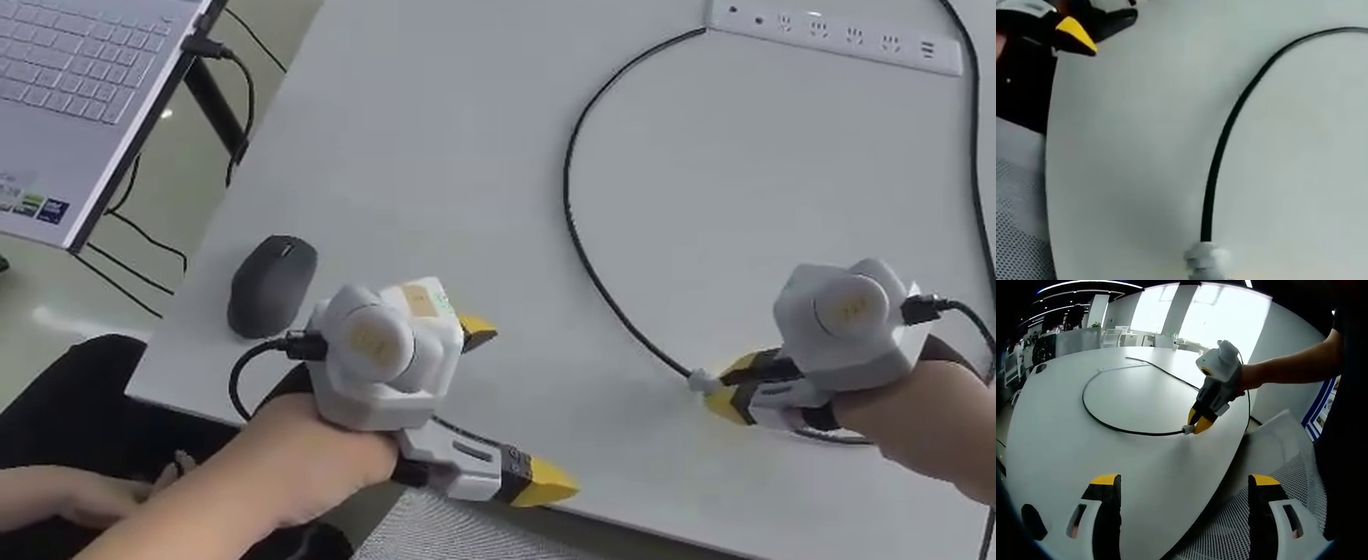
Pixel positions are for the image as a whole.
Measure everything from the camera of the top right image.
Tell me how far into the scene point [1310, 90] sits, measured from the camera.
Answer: Its depth is about 18.3 centimeters.
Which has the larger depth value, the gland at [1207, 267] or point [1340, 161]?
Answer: Point [1340, 161] lies farther out.
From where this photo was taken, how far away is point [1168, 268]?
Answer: Maybe 13.3 centimeters.
